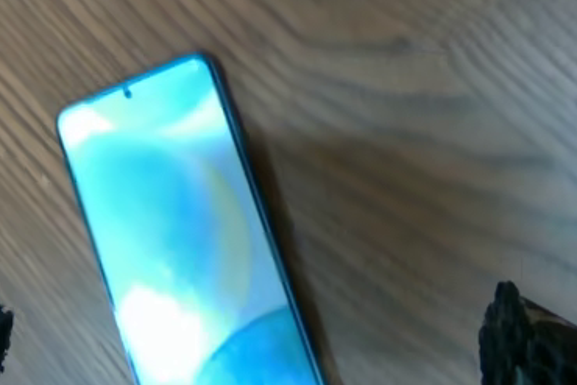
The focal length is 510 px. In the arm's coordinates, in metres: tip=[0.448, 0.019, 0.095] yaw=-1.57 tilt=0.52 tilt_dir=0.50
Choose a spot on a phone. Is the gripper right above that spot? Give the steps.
Phone: pixel (220, 351)
Spot straight below the gripper: (316, 230)
Error right in the image ≈ -0.035 m
Error up in the image ≈ -0.047 m
Image right, in the arm's axes = (cos(yaw), sin(yaw)) = (cos(-1.57), sin(-1.57)) = (0.001, -1.000)
Image up, in the arm's axes = (-sin(yaw), cos(yaw)) = (1.000, 0.001)
Move = error right × image right + error up × image up = -0.035 × (0.001, -1.000) + (-0.047) × (1.000, 0.001) = (-0.047, 0.035) m
New position = tip + move = (0.448, 0.019) + (-0.047, 0.035) = (0.401, 0.054) m
Length of the move = √((-0.047)² + 0.035²) = 0.059 m
Lined up (within 0.02 m)? 0.059 ≥ 0.02, so no
